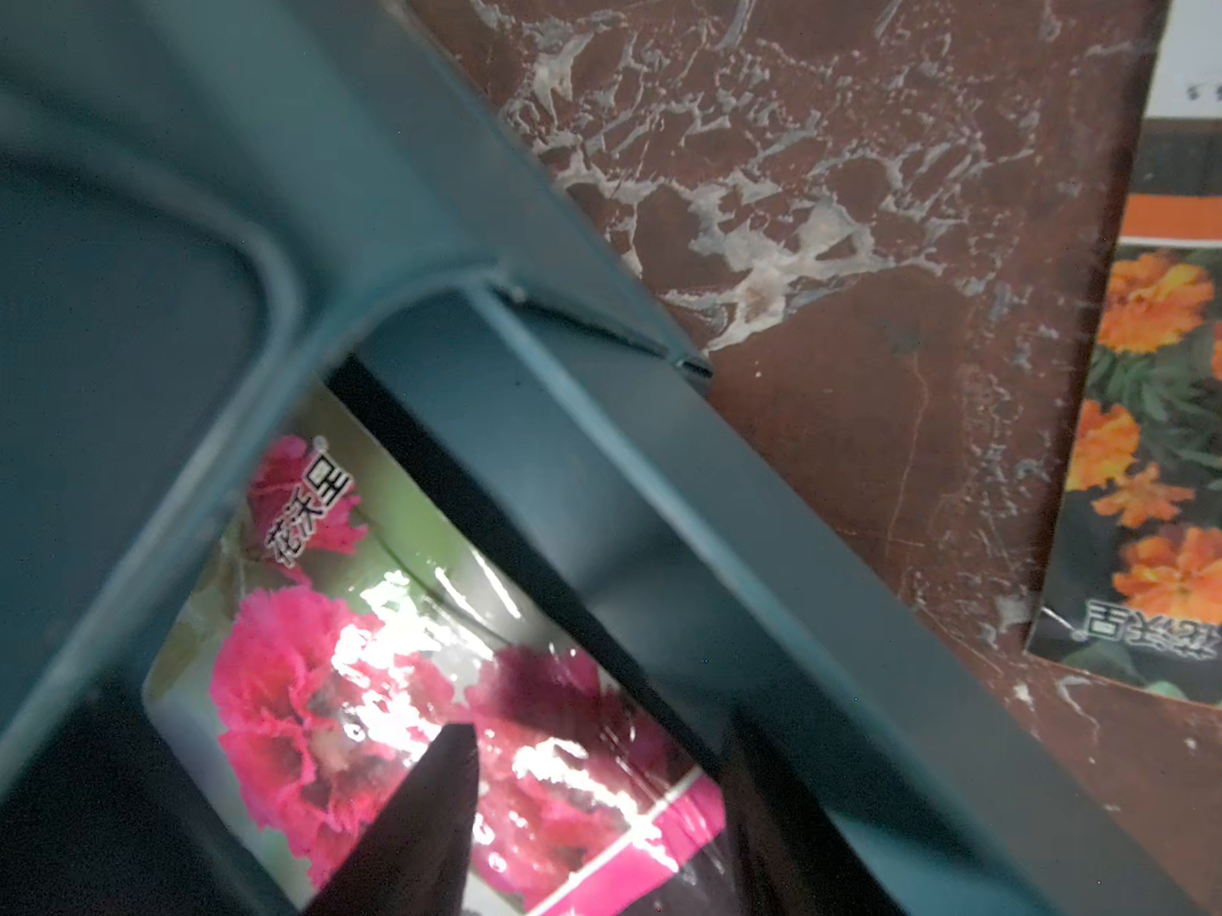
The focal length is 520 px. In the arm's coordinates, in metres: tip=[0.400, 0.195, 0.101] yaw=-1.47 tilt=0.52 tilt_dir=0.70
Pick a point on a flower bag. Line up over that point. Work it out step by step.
Flower bag: at (351, 679)
Where the gripper would land: (676, 602)
Error right in the image ≈ -0.056 m
Error up in the image ≈ 0.004 m
Image right, in the arm's axes = (cos(yaw), sin(yaw)) = (cos(-1.47), sin(-1.47)) = (0.101, -0.995)
Image up, in the arm's axes = (-sin(yaw), cos(yaw)) = (0.995, 0.101)
Move = error right × image right + error up × image up = -0.056 × (0.101, -0.995) + 0.004 × (0.995, 0.101) = (-0.002, 0.056) m
Goal = tip + move = (0.400, 0.195) + (-0.002, 0.056) = (0.398, 0.251) m
Length of the move = √((-0.002)² + 0.056²) = 0.056 m
Lined up before the move (within 0.02 m)? 0.056 ≥ 0.02, so no
